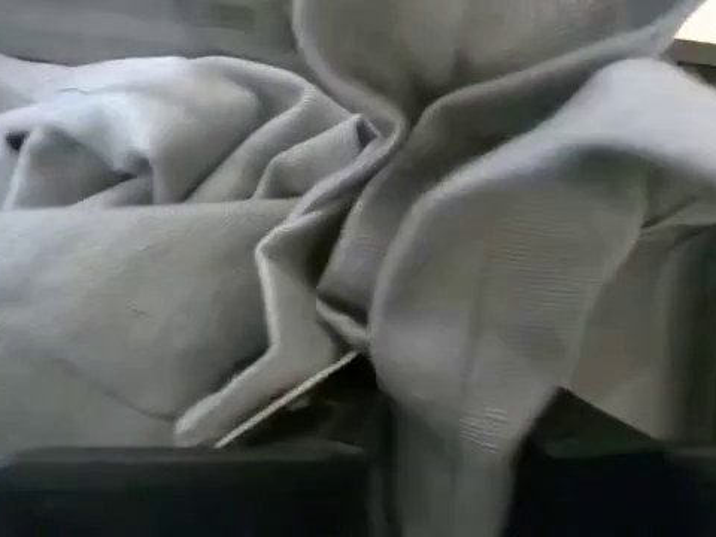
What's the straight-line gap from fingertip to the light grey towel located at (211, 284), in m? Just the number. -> 0.050
